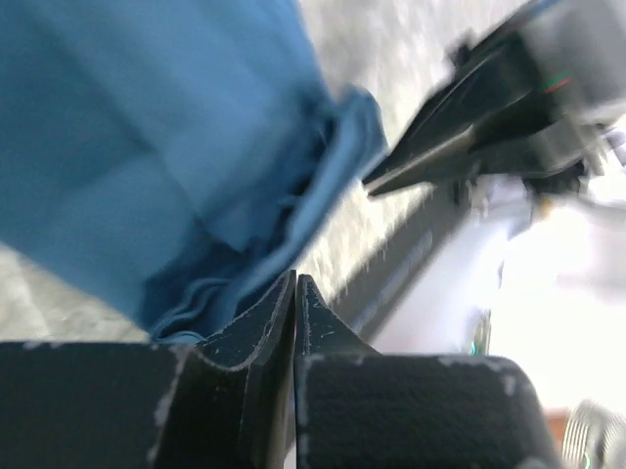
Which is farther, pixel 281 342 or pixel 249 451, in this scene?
pixel 281 342

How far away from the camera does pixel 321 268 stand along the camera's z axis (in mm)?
363

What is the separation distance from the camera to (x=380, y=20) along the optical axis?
1.034ft

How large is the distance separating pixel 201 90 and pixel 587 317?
114.2cm

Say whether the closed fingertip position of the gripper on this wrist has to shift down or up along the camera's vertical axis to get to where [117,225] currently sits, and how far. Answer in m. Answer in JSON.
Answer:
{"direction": "up", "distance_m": 0.024}

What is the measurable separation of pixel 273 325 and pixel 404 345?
0.526 metres

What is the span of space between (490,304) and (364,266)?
24.65 inches

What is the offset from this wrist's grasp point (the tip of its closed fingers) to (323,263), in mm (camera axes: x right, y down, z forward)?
(17, 7, 214)

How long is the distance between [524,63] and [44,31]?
0.201m

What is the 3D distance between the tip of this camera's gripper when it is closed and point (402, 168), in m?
0.118

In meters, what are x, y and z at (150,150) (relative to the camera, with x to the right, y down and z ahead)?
(-0.088, -0.047, 0.207)

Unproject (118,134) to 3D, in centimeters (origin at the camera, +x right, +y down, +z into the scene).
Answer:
(-9.7, -5.2, 19.2)

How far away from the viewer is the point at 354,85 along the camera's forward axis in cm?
31.8

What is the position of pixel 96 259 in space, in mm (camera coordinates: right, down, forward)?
(-116, 12, 205)

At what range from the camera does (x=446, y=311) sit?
2.221 ft

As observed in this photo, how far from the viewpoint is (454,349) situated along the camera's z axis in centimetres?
79.6

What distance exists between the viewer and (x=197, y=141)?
227 millimetres

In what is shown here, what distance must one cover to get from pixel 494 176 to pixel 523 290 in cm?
90.4

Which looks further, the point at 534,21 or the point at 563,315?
the point at 563,315

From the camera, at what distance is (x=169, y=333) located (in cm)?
23.6

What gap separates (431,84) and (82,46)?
1.118 feet

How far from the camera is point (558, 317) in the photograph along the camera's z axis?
100.9 cm

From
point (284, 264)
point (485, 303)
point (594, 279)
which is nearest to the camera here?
point (284, 264)

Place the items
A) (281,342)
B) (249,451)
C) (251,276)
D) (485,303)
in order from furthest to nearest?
(485,303) → (251,276) → (281,342) → (249,451)

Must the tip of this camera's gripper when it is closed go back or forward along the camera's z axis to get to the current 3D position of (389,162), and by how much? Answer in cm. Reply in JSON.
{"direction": "forward", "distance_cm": 8.7}

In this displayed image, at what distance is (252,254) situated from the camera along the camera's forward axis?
0.273 metres
